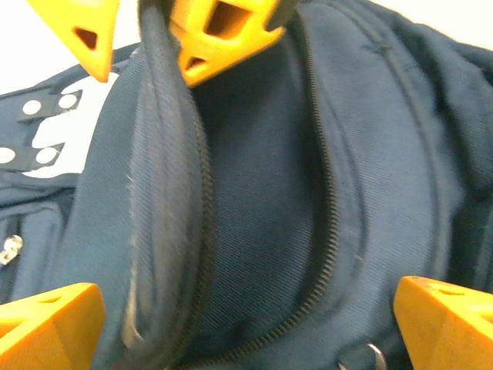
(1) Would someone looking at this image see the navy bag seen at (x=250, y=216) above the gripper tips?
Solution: Yes.
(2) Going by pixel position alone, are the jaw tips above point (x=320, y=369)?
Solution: Yes.
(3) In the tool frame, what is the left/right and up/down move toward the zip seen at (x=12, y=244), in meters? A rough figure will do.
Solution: Go 0.14m to the left and 0.04m down.
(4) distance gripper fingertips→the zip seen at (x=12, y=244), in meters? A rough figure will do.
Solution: Around 0.17m, I'd say.
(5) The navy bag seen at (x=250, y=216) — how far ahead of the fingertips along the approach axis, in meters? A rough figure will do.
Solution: 0.03m ahead.
